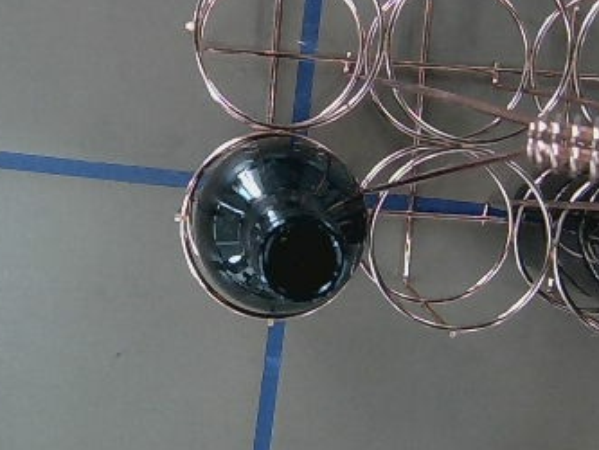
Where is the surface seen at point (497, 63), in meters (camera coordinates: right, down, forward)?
(0.117, -0.095, 0.493)

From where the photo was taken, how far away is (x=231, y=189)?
0.329 metres

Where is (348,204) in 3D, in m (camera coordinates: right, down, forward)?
(0.019, -0.008, 0.333)

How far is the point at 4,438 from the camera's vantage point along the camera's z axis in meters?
0.503

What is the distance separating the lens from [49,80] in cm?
47.7

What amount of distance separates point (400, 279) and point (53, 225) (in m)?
0.210

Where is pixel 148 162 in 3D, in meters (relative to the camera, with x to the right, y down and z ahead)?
(-0.089, -0.037, 0.488)

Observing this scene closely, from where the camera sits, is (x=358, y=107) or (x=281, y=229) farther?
(x=358, y=107)

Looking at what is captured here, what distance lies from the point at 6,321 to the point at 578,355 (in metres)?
0.348

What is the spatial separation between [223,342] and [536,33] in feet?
0.863

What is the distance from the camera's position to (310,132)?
0.491 m

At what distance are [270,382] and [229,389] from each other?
0.084ft

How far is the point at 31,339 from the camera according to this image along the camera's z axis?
49.6 cm

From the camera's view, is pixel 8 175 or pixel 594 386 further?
pixel 594 386

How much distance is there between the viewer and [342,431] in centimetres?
51.7

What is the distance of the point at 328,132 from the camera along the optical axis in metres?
0.492

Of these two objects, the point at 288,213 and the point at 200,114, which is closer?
the point at 288,213

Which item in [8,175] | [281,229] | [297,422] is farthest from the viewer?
[297,422]

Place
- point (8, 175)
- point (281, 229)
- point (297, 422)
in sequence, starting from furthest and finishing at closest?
point (297, 422) → point (8, 175) → point (281, 229)

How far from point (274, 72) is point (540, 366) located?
242 mm

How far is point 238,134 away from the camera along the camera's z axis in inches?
19.34

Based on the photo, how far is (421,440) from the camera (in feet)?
1.709

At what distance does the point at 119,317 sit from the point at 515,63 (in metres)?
0.280
